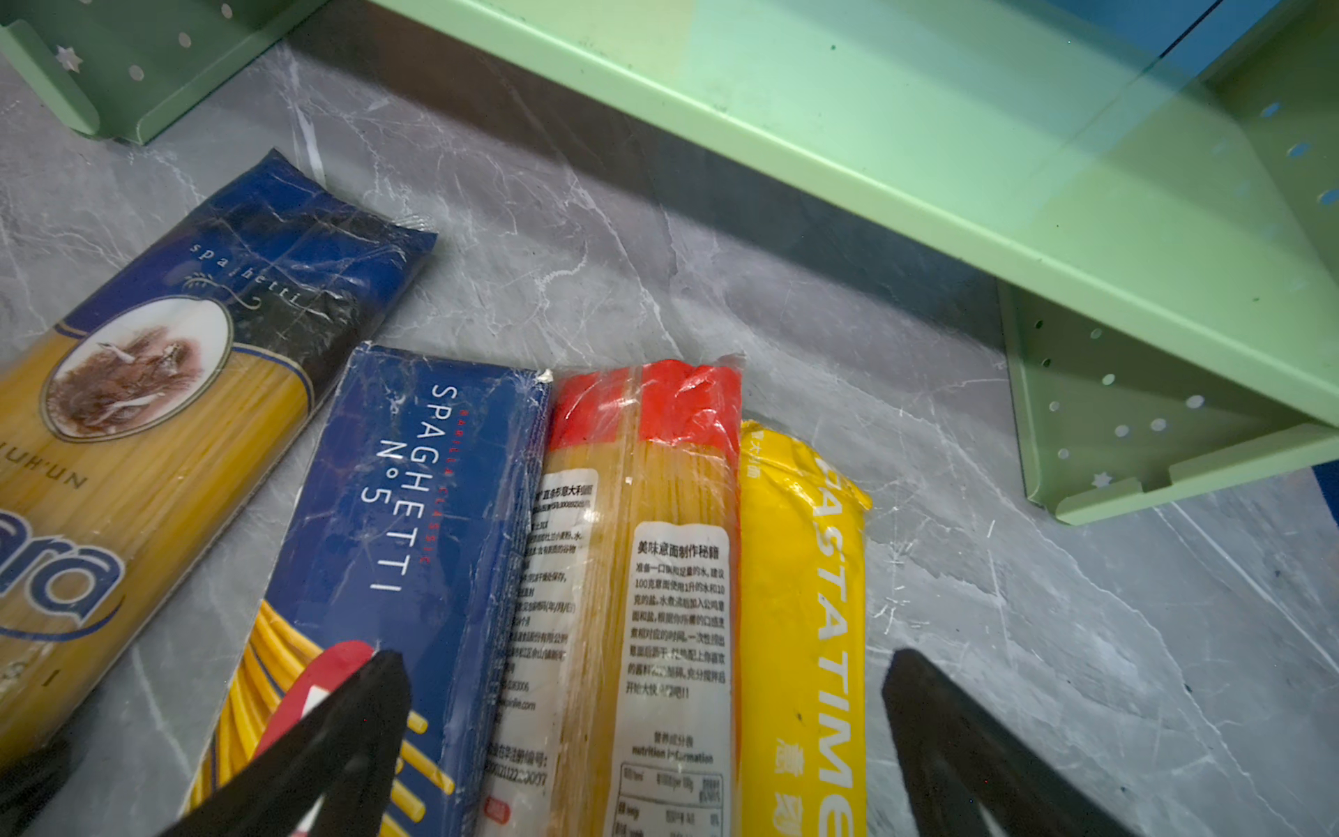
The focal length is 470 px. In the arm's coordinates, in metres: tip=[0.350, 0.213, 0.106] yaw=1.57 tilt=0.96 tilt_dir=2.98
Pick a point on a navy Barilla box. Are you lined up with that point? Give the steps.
Navy Barilla box: at (406, 544)
Going straight down, the gripper lands at: (608, 670)
Offset right in the picture ≈ -0.064 m
Offset up in the picture ≈ 0.033 m
Picture right, in the arm's axes = (cos(yaw), sin(yaw)) = (cos(1.57), sin(1.57)) = (0.001, 1.000)
Picture up, in the arm's axes = (-sin(yaw), cos(yaw)) = (-1.000, 0.001)
Move = offset right · picture right + offset up · picture up = -0.064 · (0.001, 1.000) + 0.033 · (-1.000, 0.001) = (-0.033, -0.064) m
New position = tip + move = (0.350, 0.213) + (-0.033, -0.064) = (0.317, 0.149) m
Distance to move = √((-0.033)² + (-0.064)²) = 0.072 m
Lined up (within 0.02 m)? 0.072 ≥ 0.02, so no
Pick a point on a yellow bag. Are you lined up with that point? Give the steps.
Yellow bag: at (803, 615)
Going straight down, the gripper lands at: (608, 670)
Offset right in the picture ≈ 0.072 m
Offset up in the picture ≈ 0.015 m
Picture right, in the arm's axes = (cos(yaw), sin(yaw)) = (cos(1.57), sin(1.57)) = (0.001, 1.000)
Picture up, in the arm's axes = (-sin(yaw), cos(yaw)) = (-1.000, 0.001)
Move = offset right · picture right + offset up · picture up = 0.072 · (0.001, 1.000) + 0.015 · (-1.000, 0.001) = (-0.015, 0.072) m
New position = tip + move = (0.350, 0.213) + (-0.015, 0.072) = (0.335, 0.285) m
Distance to move = √((-0.015)² + 0.072²) = 0.074 m
Lined up (within 0.02 m)? 0.074 ≥ 0.02, so no
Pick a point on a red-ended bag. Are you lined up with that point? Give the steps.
Red-ended bag: at (638, 579)
Going straight down, the gripper lands at: (608, 670)
Offset right in the picture ≈ 0.008 m
Offset up in the picture ≈ 0.024 m
Picture right, in the arm's axes = (cos(yaw), sin(yaw)) = (cos(1.57), sin(1.57)) = (0.001, 1.000)
Picture up, in the arm's axes = (-sin(yaw), cos(yaw)) = (-1.000, 0.001)
Move = offset right · picture right + offset up · picture up = 0.008 · (0.001, 1.000) + 0.024 · (-1.000, 0.001) = (-0.024, 0.008) m
New position = tip + move = (0.350, 0.213) + (-0.024, 0.008) = (0.326, 0.221) m
Distance to move = √((-0.024)² + 0.008²) = 0.025 m
Lined up (within 0.02 m)? 0.025 ≥ 0.02, so no
